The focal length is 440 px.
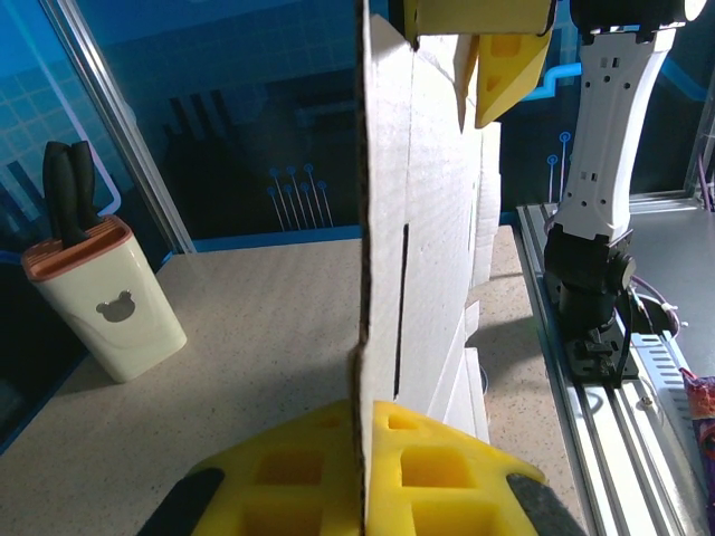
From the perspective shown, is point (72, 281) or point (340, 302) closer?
point (72, 281)

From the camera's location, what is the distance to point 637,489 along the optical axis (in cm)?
39.0

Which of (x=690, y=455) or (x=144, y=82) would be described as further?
(x=144, y=82)

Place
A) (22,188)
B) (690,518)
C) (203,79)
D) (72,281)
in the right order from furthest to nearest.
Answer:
(203,79), (22,188), (72,281), (690,518)

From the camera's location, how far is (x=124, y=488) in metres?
0.496

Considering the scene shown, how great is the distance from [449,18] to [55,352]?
2.579 feet

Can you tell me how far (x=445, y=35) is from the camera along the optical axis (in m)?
0.156

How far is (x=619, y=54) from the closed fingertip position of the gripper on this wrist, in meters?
0.412

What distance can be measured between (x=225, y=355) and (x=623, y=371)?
1.718 feet

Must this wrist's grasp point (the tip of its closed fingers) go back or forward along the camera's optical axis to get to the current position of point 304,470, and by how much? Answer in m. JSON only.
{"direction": "back", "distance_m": 0.022}

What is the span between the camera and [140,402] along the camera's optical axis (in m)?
0.603

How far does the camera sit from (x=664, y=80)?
26.06 inches

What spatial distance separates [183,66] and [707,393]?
0.881 m

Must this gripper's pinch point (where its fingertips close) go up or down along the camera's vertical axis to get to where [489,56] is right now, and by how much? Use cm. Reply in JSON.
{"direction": "up", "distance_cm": 11.4}

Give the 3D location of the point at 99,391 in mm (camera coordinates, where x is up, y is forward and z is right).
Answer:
(-183, 636, -380)

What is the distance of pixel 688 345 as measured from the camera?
1.650 ft

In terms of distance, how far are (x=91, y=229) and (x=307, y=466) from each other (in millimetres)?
671

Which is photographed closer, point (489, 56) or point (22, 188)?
point (489, 56)

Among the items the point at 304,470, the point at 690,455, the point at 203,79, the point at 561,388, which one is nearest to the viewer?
the point at 304,470

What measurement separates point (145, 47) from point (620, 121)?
759mm

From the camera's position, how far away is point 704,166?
70.9 cm

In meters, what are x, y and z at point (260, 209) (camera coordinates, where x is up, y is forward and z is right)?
(0.124, 0.927, -0.206)

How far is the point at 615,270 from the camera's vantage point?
0.462 m

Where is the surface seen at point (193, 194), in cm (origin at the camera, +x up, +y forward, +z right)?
(15.6, 93.4, -35.2)

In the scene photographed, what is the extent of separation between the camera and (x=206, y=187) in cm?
91.6

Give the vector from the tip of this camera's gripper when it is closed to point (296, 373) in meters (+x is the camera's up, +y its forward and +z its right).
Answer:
(-0.110, 0.498, -0.084)

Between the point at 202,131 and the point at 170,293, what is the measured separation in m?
0.318
